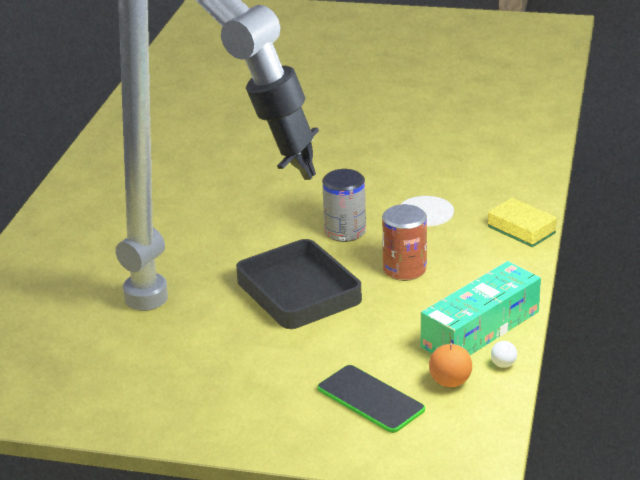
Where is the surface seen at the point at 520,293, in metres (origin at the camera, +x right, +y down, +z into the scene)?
(0.313, 0.084, 2.175)

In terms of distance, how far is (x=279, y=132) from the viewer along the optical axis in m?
1.90

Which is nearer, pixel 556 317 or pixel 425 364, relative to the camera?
pixel 425 364

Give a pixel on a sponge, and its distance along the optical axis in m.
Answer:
[522, 222], 2.407 m

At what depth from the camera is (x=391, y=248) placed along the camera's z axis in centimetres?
229.7

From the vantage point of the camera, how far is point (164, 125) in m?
2.84

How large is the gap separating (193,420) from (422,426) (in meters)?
0.33

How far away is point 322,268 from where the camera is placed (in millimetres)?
2362

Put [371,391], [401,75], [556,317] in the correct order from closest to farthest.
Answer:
[371,391], [401,75], [556,317]

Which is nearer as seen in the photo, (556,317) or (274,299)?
(274,299)

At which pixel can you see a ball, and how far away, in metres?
(503,354), 2.092 metres

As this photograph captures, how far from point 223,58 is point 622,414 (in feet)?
3.85

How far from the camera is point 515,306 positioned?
85.82 inches

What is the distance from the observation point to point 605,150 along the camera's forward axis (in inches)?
158.08

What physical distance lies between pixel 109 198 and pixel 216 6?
2.693 ft

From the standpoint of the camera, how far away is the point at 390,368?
6.970ft

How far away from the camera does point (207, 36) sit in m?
3.21

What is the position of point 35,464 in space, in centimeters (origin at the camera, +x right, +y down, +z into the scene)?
(-60.1, 47.4, 294.1)

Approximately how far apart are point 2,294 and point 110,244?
220 millimetres
